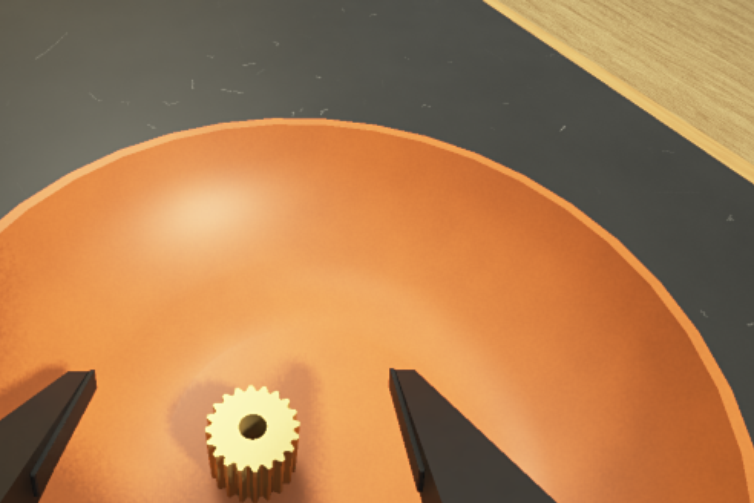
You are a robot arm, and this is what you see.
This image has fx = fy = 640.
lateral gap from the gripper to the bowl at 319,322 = 1.8 centimeters right
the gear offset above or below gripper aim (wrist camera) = 1.6 centimeters down
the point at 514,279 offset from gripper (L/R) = 7.3 centimeters right
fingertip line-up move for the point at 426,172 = 5.1 centimeters right and 3.0 centimeters up
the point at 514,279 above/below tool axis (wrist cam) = 0.4 centimeters up
